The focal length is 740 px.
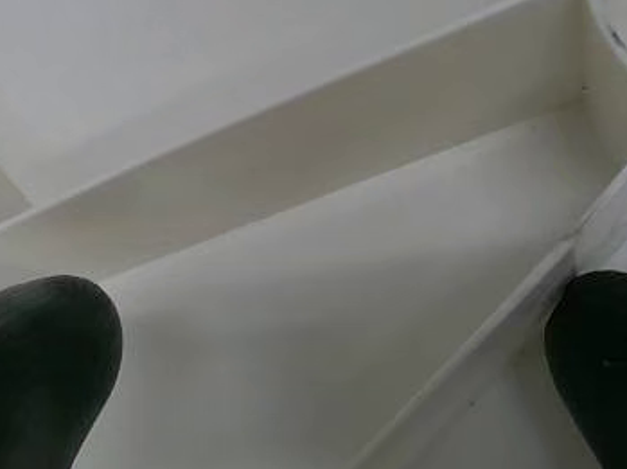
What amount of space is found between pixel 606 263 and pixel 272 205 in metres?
0.054

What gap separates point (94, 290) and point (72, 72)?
7.1cm

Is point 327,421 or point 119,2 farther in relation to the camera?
point 119,2

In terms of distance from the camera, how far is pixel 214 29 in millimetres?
140

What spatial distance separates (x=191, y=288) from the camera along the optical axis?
5.00 inches

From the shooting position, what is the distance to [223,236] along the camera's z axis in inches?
5.09

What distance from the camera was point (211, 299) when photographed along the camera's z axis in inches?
4.90

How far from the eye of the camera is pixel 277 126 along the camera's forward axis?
0.408 ft

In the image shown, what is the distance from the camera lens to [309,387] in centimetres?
11.4

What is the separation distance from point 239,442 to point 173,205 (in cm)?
4.3

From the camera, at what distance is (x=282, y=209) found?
0.126m

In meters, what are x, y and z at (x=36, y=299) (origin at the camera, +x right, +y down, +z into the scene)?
(-0.034, 0.008, 0.087)

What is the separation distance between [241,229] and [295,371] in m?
0.028

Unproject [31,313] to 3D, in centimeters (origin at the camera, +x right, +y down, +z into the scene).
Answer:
(-3.3, 0.9, 8.2)

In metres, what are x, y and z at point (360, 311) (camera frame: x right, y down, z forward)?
(0.007, 0.012, 0.115)

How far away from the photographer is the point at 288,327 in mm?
118

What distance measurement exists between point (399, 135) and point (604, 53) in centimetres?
3.1

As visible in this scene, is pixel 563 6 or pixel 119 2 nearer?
pixel 563 6

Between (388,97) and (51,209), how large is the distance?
0.212 feet

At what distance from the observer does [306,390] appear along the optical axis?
114mm
